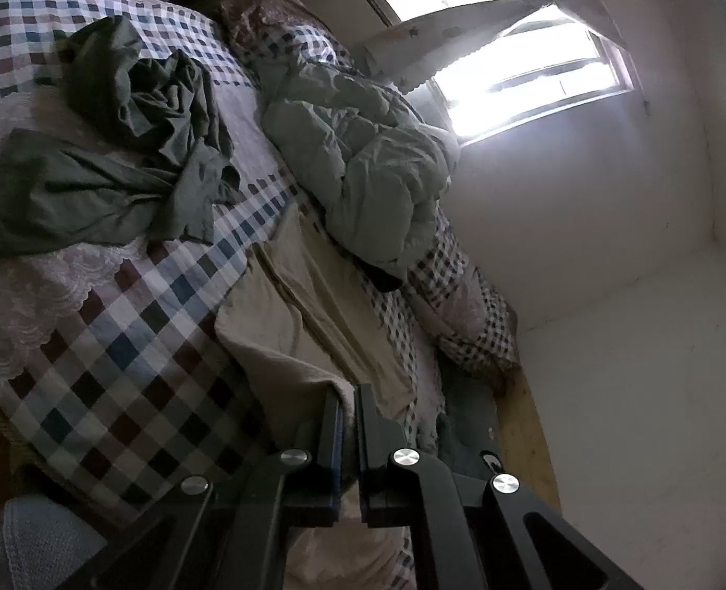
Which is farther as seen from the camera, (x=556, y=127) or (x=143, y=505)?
(x=556, y=127)

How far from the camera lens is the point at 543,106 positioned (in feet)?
3.981

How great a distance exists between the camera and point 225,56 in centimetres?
58.4

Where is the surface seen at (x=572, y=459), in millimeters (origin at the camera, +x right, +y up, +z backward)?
(925, -692, -1039)

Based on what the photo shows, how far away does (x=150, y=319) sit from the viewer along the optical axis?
0.242 m

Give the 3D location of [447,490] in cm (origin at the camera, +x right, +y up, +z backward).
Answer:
(2.1, -4.7, -6.5)

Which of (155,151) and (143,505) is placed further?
(155,151)

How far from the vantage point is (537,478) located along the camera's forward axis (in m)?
1.039

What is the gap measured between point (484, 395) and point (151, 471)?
1.374 meters

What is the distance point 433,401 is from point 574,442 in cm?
75.1

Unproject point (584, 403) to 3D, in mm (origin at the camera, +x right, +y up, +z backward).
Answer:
(1083, -502, -1219)

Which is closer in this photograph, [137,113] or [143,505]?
[143,505]

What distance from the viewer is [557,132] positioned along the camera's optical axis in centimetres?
121.0

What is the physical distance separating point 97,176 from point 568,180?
1779mm

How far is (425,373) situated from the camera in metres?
1.094

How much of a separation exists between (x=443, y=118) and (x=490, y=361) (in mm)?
1127

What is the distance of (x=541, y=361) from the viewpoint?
157.0 centimetres

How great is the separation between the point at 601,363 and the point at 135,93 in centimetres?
194.3

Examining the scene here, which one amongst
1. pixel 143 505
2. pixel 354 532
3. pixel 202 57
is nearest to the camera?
pixel 143 505

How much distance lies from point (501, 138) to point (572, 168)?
426 mm

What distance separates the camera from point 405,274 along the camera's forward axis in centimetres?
88.7

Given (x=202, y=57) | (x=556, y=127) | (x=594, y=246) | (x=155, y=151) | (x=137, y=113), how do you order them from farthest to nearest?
(x=594, y=246), (x=556, y=127), (x=202, y=57), (x=155, y=151), (x=137, y=113)

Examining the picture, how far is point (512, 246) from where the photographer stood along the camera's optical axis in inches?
61.03
